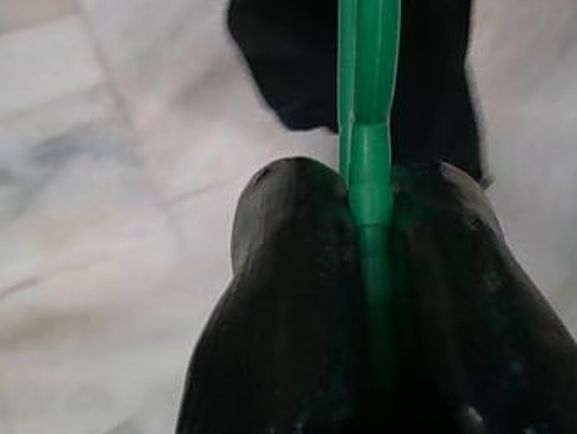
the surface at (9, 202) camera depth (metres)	0.874
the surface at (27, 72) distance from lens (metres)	0.902
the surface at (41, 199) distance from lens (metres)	0.869
